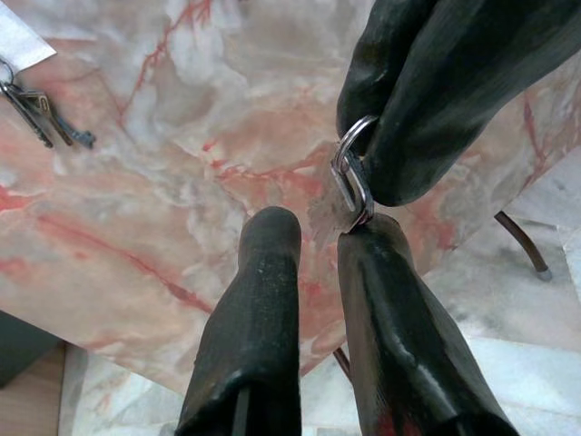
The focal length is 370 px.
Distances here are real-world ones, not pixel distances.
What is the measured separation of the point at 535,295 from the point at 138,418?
1140 millimetres

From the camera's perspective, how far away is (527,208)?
37.04 inches

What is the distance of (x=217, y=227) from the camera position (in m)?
0.476

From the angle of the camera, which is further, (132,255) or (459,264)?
(459,264)

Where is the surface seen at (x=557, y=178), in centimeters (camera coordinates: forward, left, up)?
(94.9, -69.2, 11.0)

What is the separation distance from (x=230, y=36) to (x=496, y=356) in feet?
2.639

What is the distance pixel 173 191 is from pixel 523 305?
79.4 cm

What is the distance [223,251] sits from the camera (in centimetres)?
49.7

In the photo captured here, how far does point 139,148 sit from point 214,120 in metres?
0.087

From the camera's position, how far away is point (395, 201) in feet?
0.281

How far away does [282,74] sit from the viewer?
1.371 ft

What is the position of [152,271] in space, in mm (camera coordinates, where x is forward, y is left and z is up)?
(471, 179, -65)

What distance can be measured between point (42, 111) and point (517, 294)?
93.8 cm

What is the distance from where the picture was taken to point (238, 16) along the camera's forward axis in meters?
0.373

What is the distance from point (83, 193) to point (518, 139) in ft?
2.216

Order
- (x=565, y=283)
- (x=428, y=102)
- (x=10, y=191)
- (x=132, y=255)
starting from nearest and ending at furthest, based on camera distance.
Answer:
1. (x=428, y=102)
2. (x=10, y=191)
3. (x=132, y=255)
4. (x=565, y=283)

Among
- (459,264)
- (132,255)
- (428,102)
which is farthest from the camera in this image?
(459,264)

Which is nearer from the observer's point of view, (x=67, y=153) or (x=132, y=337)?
(x=67, y=153)

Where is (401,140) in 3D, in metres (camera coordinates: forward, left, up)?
(0.074, -0.022, 0.016)

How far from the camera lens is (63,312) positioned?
45.1cm

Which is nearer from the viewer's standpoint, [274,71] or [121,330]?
[274,71]

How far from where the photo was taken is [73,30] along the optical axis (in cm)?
32.6

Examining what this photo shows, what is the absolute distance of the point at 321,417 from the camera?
86.9 centimetres
